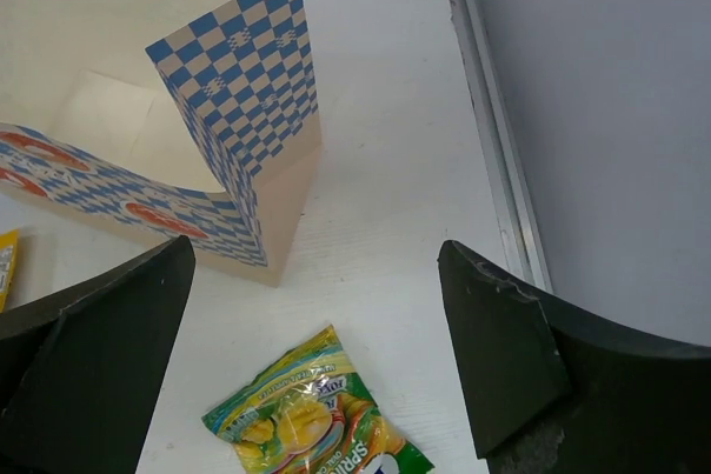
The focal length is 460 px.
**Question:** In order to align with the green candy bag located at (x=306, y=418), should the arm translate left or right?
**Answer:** left

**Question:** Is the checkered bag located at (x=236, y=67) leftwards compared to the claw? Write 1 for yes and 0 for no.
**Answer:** 1

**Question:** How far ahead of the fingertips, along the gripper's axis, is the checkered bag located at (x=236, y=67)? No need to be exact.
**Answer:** roughly 0.12 meters

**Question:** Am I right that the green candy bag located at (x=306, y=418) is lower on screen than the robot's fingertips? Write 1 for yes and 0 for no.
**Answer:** 1

